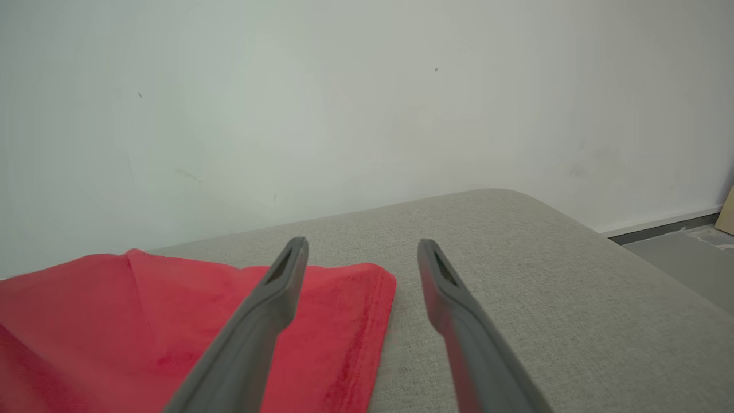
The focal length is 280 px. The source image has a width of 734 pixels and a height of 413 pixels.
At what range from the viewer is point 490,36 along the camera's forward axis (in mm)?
515

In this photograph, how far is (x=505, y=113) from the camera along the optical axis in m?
0.579

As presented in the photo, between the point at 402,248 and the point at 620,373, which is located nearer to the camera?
the point at 620,373

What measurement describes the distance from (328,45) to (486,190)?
379 millimetres

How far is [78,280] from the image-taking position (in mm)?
261

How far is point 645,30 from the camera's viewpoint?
0.534 metres

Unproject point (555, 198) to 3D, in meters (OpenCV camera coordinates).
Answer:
(0.474, -0.017, 0.685)

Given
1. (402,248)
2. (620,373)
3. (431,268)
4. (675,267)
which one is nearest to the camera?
(431,268)

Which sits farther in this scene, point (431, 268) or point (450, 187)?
point (450, 187)

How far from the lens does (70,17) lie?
435mm

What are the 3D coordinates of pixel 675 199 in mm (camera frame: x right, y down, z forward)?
(861, -16, 730)

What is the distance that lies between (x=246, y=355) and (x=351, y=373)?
0.510ft

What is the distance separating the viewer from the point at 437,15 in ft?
1.617

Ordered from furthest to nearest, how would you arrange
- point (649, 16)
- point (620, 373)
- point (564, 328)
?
point (649, 16) > point (564, 328) > point (620, 373)

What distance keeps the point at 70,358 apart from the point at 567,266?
0.440m

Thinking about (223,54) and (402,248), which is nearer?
(402,248)

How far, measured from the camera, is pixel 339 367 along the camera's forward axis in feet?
0.650

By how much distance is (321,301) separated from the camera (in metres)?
0.233

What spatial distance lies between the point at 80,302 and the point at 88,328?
3.5 centimetres

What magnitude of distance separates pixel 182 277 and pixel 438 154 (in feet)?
1.653

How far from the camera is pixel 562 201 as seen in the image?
2.267 ft

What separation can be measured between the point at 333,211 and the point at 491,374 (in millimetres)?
578

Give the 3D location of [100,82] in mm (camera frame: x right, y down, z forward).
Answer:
(-466, -219, 481)
